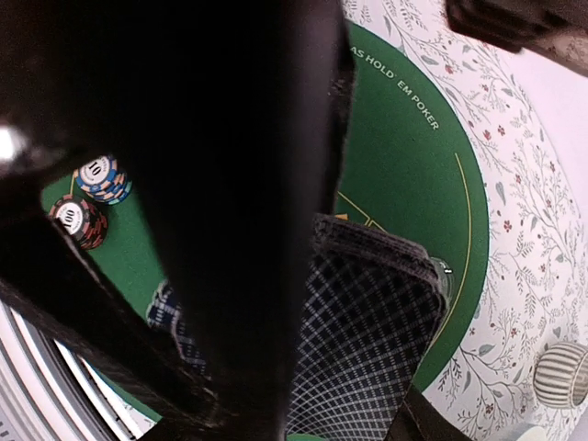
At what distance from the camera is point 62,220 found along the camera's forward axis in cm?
19.9

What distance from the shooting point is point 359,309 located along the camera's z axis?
0.062 metres

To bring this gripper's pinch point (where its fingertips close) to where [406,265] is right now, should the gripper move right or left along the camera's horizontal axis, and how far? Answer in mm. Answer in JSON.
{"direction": "right", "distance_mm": 21}

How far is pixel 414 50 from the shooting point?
14.04 inches

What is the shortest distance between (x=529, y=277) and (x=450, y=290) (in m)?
0.164

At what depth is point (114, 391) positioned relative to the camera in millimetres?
210

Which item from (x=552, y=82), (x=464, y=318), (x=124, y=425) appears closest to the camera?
(x=124, y=425)

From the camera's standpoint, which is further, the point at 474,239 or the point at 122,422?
the point at 474,239

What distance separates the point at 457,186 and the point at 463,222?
0.042 metres

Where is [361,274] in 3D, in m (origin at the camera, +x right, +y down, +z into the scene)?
(0.013, 0.011, 0.058)

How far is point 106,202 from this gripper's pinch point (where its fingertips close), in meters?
0.225

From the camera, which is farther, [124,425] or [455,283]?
[455,283]

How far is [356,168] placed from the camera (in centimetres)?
30.0

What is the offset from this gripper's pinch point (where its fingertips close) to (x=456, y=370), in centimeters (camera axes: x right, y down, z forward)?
(18.1, 12.0, 20.2)

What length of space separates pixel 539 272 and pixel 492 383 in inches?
6.86

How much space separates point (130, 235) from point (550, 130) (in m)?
0.629

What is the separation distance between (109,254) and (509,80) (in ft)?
1.999

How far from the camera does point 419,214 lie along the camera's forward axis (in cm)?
30.9

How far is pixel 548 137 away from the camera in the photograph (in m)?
0.413

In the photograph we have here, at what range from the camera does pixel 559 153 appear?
0.407m

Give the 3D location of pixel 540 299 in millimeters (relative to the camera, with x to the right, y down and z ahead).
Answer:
(357, 118, 348)

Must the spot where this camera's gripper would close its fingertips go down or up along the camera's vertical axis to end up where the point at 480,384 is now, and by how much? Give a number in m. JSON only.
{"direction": "down", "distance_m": 0.151}

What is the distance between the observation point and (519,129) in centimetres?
39.0

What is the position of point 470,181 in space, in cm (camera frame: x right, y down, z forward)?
(21.3, -4.6, 33.7)

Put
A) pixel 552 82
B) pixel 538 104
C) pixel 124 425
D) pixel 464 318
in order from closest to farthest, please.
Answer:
pixel 124 425, pixel 464 318, pixel 552 82, pixel 538 104

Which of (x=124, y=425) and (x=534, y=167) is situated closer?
(x=124, y=425)
